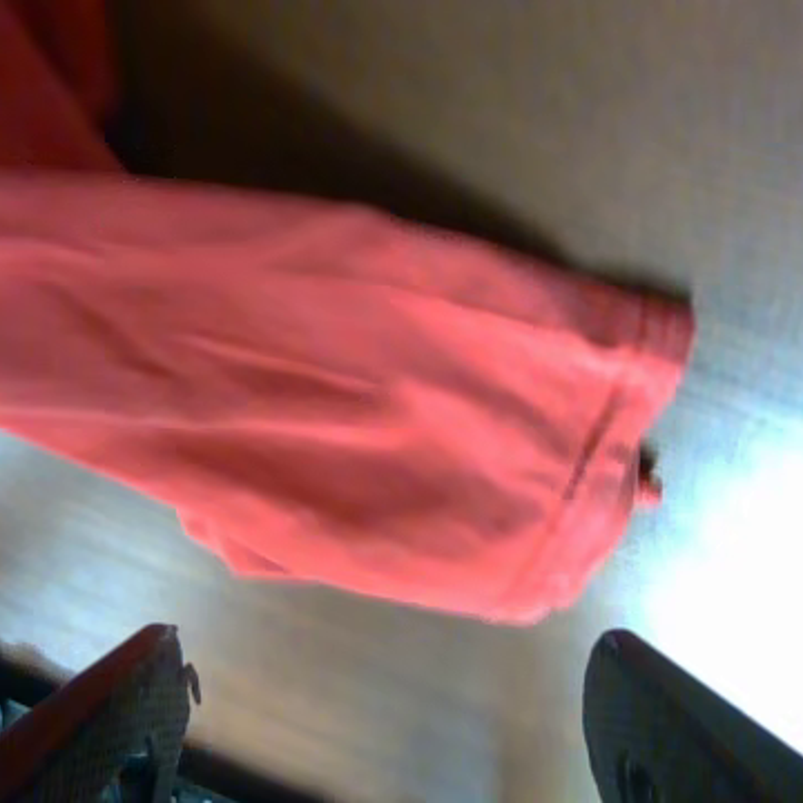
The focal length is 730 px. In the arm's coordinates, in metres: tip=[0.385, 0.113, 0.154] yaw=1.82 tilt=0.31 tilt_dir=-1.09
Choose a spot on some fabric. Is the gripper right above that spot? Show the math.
Fabric: at (362, 387)
Spot straight below the gripper: (531, 294)
Offset right in the picture ≈ -0.050 m
Offset up in the picture ≈ -0.035 m
Picture right, in the arm's axes = (cos(yaw), sin(yaw)) = (cos(1.82), sin(1.82)) = (-0.247, 0.969)
Picture up, in the arm's axes = (-sin(yaw), cos(yaw)) = (-0.969, -0.247)
Move = offset right × picture right + offset up × picture up = -0.050 × (-0.247, 0.969) + (-0.035) × (-0.969, -0.247) = (0.046, -0.040) m
New position = tip + move = (0.385, 0.113) + (0.046, -0.040) = (0.431, 0.073) m
Length of the move = √(0.046² + (-0.040)²) = 0.061 m
Lined up (within 0.02 m)? 0.061 ≥ 0.02, so no
